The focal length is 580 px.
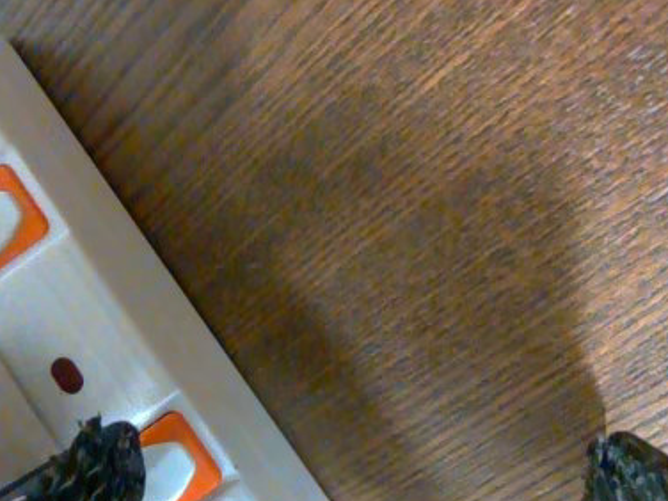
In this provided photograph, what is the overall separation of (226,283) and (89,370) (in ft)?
0.098

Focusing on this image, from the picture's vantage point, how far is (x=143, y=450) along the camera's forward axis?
0.334ft

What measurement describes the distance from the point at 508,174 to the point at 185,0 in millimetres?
71

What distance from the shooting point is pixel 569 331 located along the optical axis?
0.097m

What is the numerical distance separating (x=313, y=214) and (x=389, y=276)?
0.062 feet

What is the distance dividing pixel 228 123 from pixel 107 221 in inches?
1.20

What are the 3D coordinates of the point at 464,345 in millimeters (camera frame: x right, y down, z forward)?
(24, 17, 104)

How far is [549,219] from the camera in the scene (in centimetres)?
9.6

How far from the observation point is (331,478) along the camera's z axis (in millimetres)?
119

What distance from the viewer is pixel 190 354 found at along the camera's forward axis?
0.363 ft

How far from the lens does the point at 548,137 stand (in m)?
0.094

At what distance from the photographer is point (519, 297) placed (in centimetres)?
9.9

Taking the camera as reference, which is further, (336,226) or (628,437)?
(336,226)

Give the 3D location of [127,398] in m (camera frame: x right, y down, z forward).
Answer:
(-0.036, 0.026, 0.103)

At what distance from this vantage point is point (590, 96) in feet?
0.296

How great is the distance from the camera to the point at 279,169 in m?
0.112

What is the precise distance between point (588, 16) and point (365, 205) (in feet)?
0.160

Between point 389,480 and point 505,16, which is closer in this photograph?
point 505,16

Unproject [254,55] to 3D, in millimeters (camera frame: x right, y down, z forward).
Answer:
(-15, -37, 112)

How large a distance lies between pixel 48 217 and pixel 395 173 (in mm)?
63
